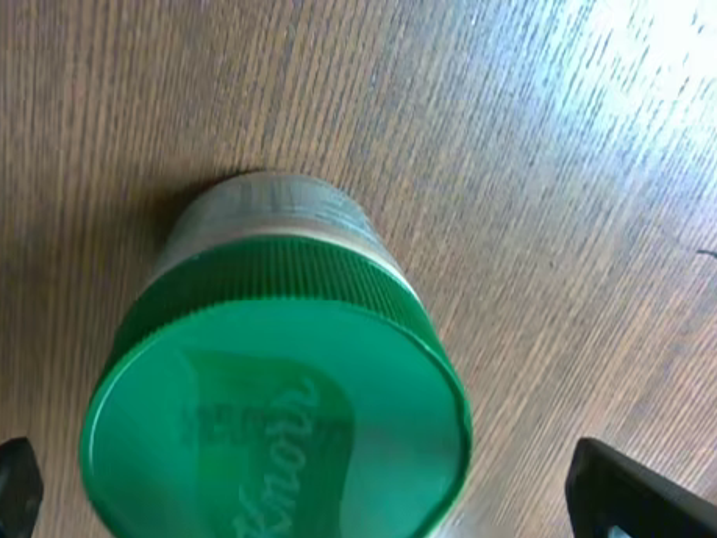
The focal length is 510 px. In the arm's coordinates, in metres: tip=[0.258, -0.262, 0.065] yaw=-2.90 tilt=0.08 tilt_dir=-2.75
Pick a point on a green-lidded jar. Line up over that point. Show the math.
Green-lidded jar: pixel (277, 429)
Going straight down, the gripper lands at: (308, 466)
Error right in the picture ~ -0.006 m
Error up in the picture ~ 0.015 m
Picture right, in the arm's axes = (cos(yaw), sin(yaw)) = (cos(-2.90), sin(-2.90)) = (-0.971, -0.239)
Picture up, in the arm's axes = (-sin(yaw), cos(yaw)) = (0.239, -0.971)
Move = error right * picture right + error up * picture up = -0.006 * (-0.971, -0.239) + 0.015 * (0.239, -0.971) = (0.009, -0.013) m
Target = tip + move = (0.258, -0.262) + (0.009, -0.013) = (0.267, -0.275) m
Length of the move = sqrt(0.009**2 + (-0.013)**2) = 0.016 m
Lined up already (within 0.02 m)? 0.016 < 0.02, so yes
